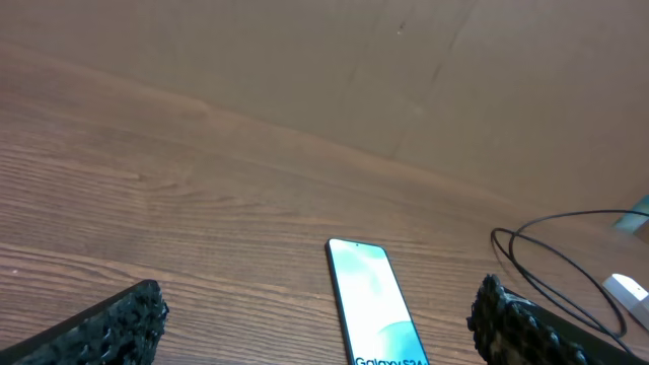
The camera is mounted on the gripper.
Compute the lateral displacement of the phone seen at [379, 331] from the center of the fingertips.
right by 49 mm
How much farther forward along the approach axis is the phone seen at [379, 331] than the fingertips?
136 mm
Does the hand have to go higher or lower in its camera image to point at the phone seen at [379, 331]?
down
